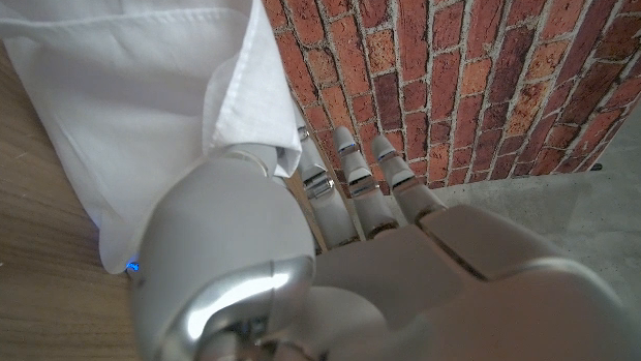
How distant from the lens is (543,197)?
885 mm

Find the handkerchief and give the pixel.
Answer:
(121, 96)

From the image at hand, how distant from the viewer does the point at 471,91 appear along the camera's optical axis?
0.611 m

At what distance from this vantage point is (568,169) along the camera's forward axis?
0.845 m

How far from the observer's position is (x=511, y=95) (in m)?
0.619

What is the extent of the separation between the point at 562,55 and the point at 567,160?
44.2cm

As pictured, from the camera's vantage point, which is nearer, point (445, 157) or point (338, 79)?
point (338, 79)

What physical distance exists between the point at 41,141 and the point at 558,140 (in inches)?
43.61

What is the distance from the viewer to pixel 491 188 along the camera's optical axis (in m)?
0.942

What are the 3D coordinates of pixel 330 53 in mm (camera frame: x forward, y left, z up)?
(548, -21, 275)

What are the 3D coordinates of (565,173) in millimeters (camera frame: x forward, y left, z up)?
(865, -874, 23)

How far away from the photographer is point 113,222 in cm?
18.5

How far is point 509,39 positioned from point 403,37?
0.729ft

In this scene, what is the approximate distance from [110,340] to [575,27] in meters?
0.872

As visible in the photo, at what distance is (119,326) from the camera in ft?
0.665

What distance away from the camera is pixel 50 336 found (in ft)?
0.534

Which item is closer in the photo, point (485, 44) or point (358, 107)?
point (485, 44)

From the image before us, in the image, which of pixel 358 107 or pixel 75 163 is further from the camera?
pixel 358 107
